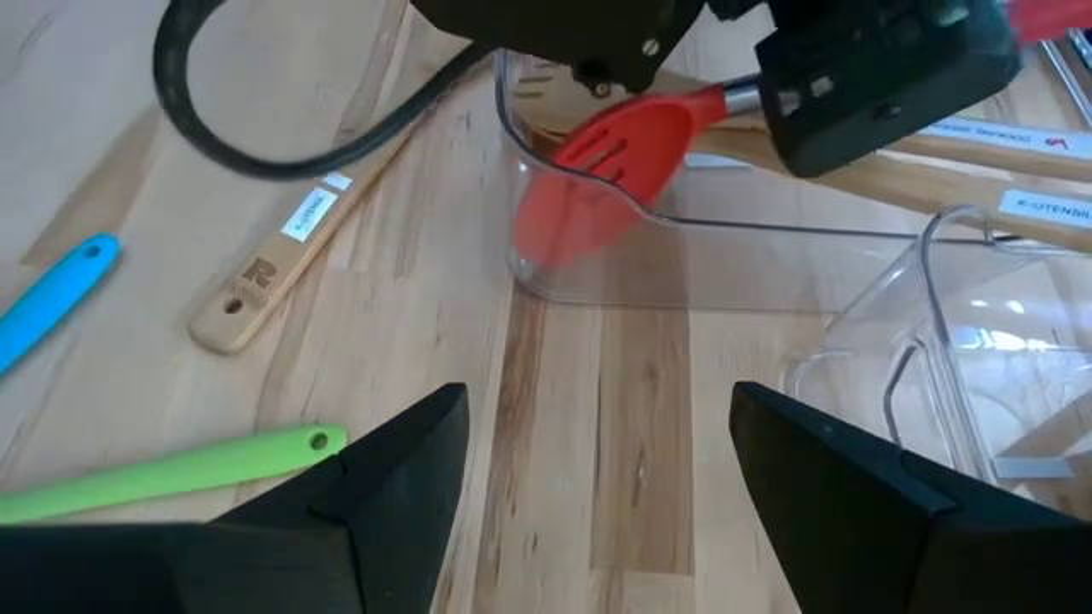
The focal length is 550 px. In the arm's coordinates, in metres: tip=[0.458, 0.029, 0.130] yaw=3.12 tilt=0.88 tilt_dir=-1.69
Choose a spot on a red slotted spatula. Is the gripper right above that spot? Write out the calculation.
Red slotted spatula: pixel (623, 137)
Going straight down, the gripper lands at: (542, 512)
Offset right in the image ≈ 0.021 m
Offset up in the image ≈ 0.124 m
Image right, in the arm's axes = (cos(yaw), sin(yaw)) = (cos(3.12), sin(3.12)) = (-1.000, 0.022)
Image up, in the arm's axes = (-sin(yaw), cos(yaw)) = (-0.022, -1.000)
Move = offset right × image right + offset up × image up = 0.021 × (-1.000, 0.022) + 0.124 × (-0.022, -1.000) = (-0.024, -0.124) m
Goal = tip + move = (0.458, 0.029) + (-0.024, -0.124) = (0.434, -0.095) m
Distance to move = √((-0.024)² + (-0.124)²) = 0.126 m
Lined up (within 0.02 m)? 0.126 ≥ 0.02, so no
